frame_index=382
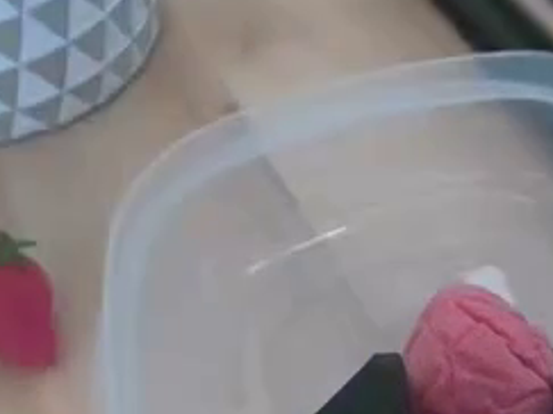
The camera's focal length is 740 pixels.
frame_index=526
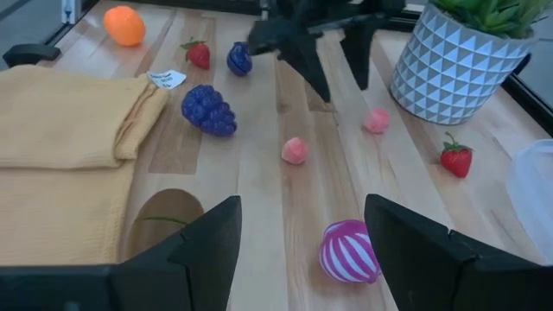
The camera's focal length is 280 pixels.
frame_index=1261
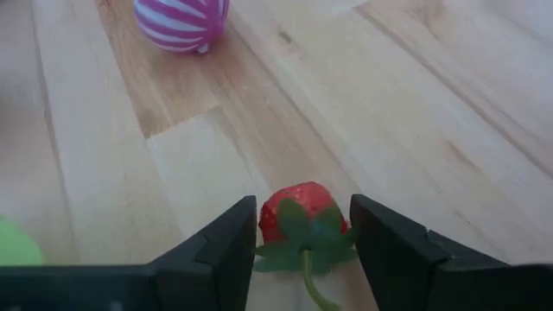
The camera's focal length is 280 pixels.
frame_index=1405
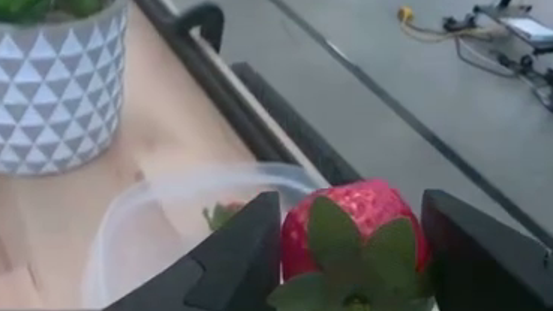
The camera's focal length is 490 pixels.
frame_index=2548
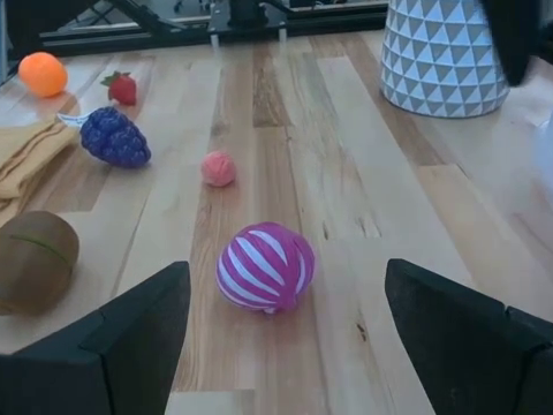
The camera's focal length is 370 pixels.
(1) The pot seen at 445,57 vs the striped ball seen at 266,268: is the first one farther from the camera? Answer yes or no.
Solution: Yes
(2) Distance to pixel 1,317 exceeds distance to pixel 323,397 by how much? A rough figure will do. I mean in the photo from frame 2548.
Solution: 4 cm
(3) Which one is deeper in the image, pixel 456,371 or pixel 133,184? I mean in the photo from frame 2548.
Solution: Pixel 133,184
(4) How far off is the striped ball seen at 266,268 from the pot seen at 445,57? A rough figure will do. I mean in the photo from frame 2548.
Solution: 27 cm
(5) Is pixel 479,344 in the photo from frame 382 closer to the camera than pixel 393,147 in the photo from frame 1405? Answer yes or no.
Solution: Yes
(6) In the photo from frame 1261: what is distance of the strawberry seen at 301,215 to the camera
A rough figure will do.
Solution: 10 cm
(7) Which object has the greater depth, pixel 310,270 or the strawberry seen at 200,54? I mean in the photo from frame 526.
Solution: The strawberry seen at 200,54
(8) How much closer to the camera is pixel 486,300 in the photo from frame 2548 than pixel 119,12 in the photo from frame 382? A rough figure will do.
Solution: 19 cm
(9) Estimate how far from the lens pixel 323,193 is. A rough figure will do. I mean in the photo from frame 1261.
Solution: 11 cm
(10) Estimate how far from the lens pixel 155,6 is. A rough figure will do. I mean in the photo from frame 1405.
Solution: 57 cm
